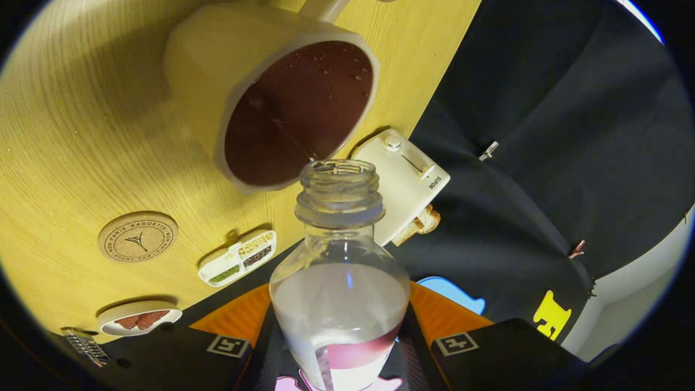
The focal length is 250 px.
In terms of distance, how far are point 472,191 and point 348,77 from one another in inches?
35.96

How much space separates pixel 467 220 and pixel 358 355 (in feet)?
2.726

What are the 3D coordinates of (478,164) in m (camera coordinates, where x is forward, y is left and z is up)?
(0.953, -0.561, 0.144)

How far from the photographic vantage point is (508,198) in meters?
0.886

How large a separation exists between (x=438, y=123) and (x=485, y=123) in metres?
0.225

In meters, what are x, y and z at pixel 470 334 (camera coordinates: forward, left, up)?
(0.070, -0.046, -0.061)

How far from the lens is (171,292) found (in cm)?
32.5

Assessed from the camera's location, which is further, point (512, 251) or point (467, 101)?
point (467, 101)

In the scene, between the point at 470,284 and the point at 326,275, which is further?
the point at 470,284

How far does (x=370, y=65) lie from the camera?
0.086 m

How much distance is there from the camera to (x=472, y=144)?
99.4 centimetres

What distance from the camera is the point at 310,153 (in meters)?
0.136

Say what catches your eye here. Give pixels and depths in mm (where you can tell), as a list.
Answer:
- round cork coaster (138, 236): 185 mm
- wooden table (73, 121)
- cream cup (277, 98)
- white toaster-like appliance (406, 182): 386 mm
- clear plastic bottle (339, 289)

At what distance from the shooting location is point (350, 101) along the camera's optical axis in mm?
113

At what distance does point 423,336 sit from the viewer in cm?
8.1

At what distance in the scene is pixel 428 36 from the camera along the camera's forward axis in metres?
0.306

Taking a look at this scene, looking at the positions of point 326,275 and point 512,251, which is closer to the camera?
point 326,275

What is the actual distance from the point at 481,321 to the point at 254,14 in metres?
0.167
